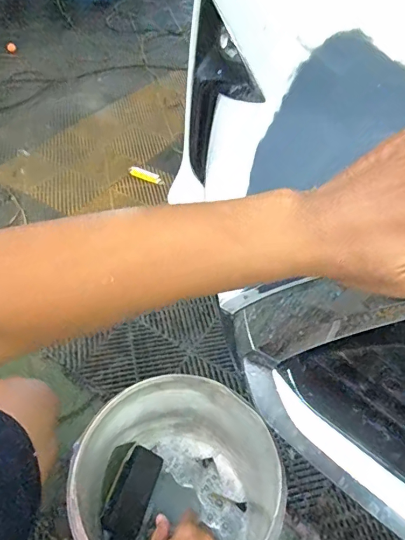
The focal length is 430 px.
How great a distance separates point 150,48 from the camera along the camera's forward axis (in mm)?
2466

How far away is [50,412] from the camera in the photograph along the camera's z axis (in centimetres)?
68.7

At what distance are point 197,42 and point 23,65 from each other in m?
1.933

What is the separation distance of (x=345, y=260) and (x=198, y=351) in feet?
2.717

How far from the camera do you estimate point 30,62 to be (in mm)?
2156

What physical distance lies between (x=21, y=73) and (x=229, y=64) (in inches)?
74.39

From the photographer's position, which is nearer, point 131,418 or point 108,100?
point 131,418

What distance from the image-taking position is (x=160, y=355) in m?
1.074

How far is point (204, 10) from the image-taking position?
1.791 ft

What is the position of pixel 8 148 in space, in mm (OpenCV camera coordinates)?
(-799, -503, 1772)

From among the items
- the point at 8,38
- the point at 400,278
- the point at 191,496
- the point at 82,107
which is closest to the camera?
the point at 400,278

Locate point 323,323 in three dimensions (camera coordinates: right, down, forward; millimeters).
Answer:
(110, 48, 391)

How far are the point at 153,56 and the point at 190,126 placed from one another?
80.81 inches

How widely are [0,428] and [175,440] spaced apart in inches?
14.40

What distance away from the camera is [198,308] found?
117.3cm

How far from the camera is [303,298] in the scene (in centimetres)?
41.3

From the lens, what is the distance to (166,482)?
2.667 ft

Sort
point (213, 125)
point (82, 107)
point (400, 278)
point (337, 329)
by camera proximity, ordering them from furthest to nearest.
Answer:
point (82, 107) → point (213, 125) → point (337, 329) → point (400, 278)

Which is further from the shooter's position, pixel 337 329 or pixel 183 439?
pixel 183 439

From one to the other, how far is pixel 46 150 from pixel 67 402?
3.468ft

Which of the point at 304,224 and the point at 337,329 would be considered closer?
the point at 304,224

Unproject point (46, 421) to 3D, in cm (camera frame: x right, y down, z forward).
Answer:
(-24.2, 23.5, 67.9)

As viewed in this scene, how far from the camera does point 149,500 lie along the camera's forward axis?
0.788 metres
